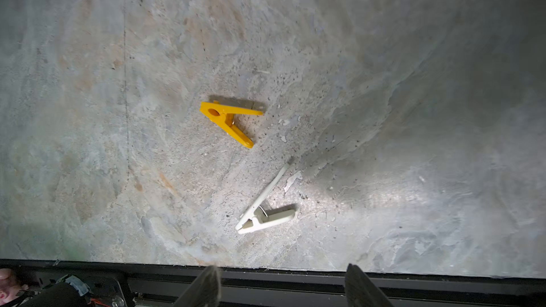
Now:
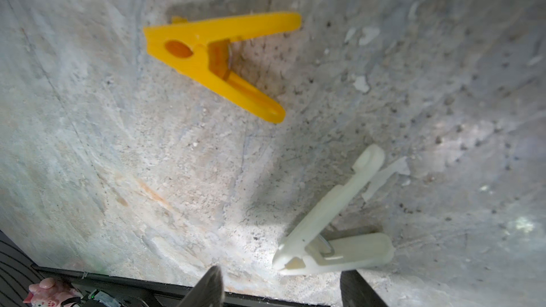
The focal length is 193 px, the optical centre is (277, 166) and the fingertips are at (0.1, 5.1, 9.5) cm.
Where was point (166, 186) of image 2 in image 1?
[178, 178]
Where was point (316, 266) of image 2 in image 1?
[259, 226]
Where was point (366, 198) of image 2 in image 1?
[285, 190]
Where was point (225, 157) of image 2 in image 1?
[221, 163]
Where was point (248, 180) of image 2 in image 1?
[230, 177]
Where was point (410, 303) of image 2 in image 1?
[307, 258]
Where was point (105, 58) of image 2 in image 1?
[170, 104]
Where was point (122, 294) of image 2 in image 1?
[93, 279]
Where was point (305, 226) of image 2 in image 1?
[255, 202]
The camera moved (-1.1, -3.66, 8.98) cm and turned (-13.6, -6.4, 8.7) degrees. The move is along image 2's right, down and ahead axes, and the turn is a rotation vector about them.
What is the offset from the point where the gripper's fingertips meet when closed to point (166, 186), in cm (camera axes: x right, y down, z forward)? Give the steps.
In image 1: (178, 178)
Lens distortion: small
Without the rotation = (178, 178) rotated by (13.6, 6.4, -8.7) degrees = (203, 145)
Shift in y = 145 − 186 = -41 px
Pixels from centre = 145 − 166 = -21 px
Depth = (focal length × move down − pixels from centre × move ahead) ÷ shift = (193 × (-3.66) − (-21) × 8.98) ÷ (-41) = (-706.38 − (-188.58)) ÷ (-41) = -517.8 ÷ (-41) = 12.6 cm
Right of the camera = (x − centre x) × depth ÷ focal length = (166 − 277) × 12.6 ÷ 193 = -7.2 cm
Down from the camera = (y − centre y) × depth ÷ focal length = (186 − 166) × 12.6 ÷ 193 = 1.3 cm
Offset = (right, down, depth) − fingertips = (-7.2, 1.3, 12.6) − (0.1, 5.1, 9.5) = (-7.3, -3.8, 3.1) cm
Would the fingertips close on that exact spot? no
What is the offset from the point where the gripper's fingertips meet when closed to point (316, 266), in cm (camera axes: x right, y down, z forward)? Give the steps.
In image 1: (259, 226)
Lens distortion: small
Without the rotation = (259, 226) rotated by (13.6, 6.4, -8.7) degrees = (286, 179)
Shift in y = 179 − 266 = -87 px
Pixels from centre = 179 − 166 = 13 px
Depth = (focal length × move down − pixels from centre × move ahead) ÷ shift = (193 × (-3.66) − 13 × 8.98) ÷ (-87) = (-706.38 − 116.74) ÷ (-87) = -823.12 ÷ (-87) = 9.5 cm
Right of the camera ≈ 1.9 cm
Down from the camera ≈ 4.6 cm
Offset = (right, down, depth) − fingertips = (1.9, 4.6, 9.5) − (0.1, 5.1, 9.5) = (1.8, -0.5, 0.0) cm
Would the fingertips close on that exact spot? yes
